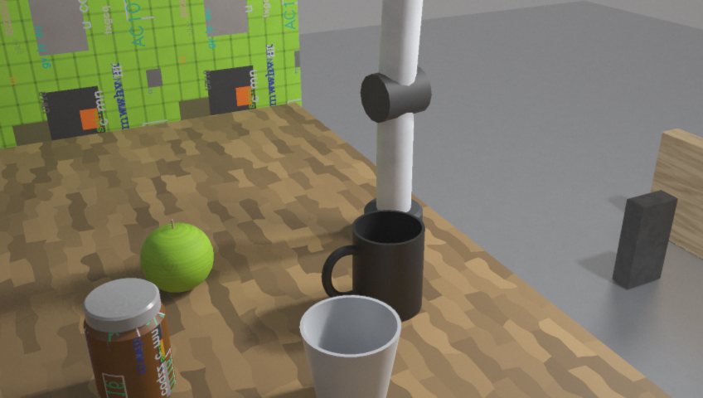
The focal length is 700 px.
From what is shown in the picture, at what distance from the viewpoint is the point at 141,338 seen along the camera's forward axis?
1.854 feet

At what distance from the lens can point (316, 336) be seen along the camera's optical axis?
1.973 ft

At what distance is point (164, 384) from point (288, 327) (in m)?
0.14

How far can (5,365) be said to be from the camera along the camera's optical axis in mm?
656

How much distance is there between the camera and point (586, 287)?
2246mm

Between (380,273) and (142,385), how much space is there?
0.24 m

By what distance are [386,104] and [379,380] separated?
32.1 centimetres

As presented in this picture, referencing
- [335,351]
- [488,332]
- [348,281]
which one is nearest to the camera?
[335,351]

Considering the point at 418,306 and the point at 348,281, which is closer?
the point at 418,306

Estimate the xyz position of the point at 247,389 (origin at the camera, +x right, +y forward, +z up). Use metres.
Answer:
(-0.092, 0.624, -0.169)

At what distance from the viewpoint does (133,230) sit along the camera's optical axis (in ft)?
2.91

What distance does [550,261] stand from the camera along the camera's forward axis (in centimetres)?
238.7

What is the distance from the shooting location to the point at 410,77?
2.533ft

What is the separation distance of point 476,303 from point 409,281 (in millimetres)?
91

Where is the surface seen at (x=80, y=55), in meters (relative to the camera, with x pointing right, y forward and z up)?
(-0.436, 1.131, 0.232)

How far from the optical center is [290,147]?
3.709 ft

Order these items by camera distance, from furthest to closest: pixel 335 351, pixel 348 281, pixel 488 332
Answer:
pixel 348 281 > pixel 488 332 > pixel 335 351

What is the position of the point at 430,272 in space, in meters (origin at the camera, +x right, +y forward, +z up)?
(0.089, 0.793, -0.083)

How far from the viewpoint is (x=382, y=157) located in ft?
2.68

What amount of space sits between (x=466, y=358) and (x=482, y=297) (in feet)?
0.34

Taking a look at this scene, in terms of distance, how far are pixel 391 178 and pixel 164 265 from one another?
0.28 meters

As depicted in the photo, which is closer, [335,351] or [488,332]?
[335,351]

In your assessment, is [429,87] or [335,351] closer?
[335,351]
